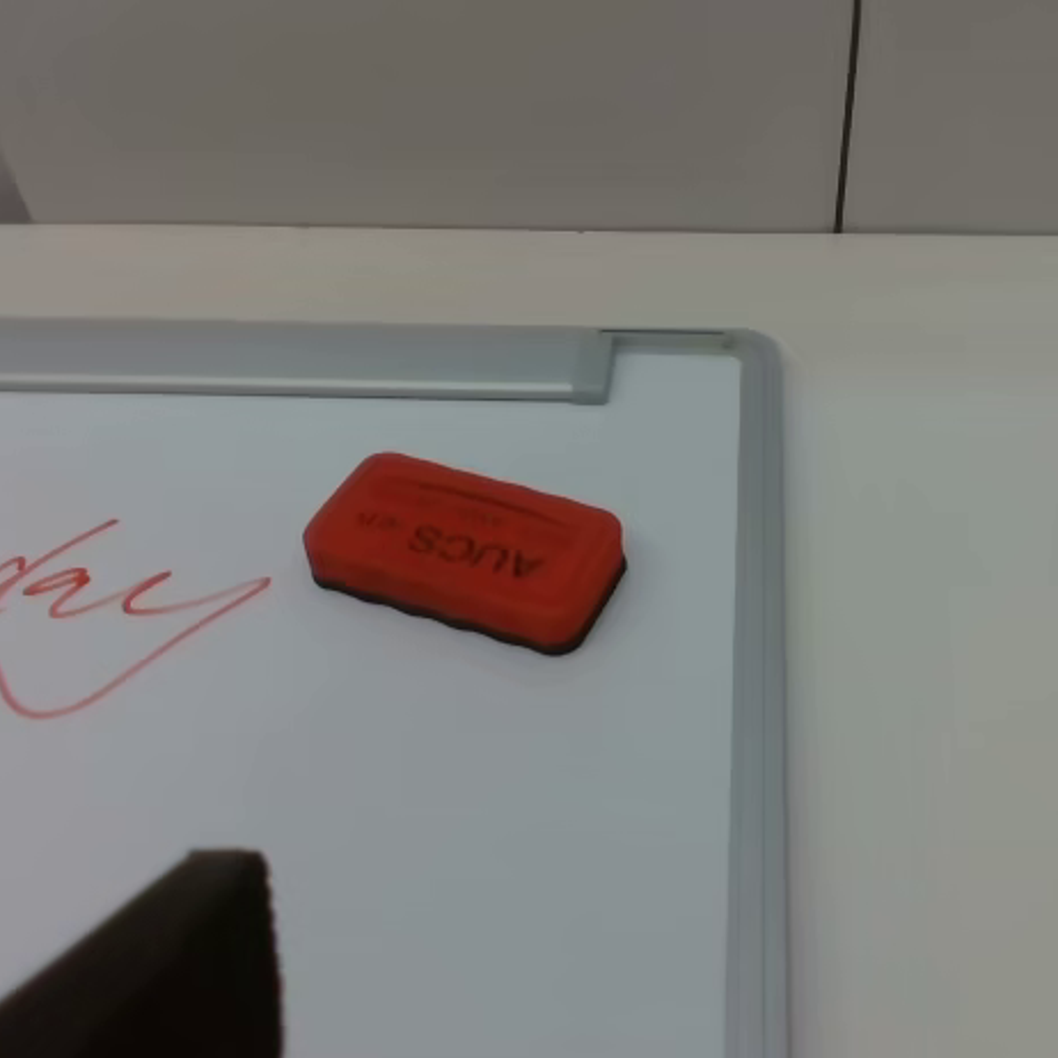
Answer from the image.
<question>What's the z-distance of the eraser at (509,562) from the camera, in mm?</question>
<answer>456 mm.</answer>
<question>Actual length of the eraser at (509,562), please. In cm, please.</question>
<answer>10.3 cm.</answer>
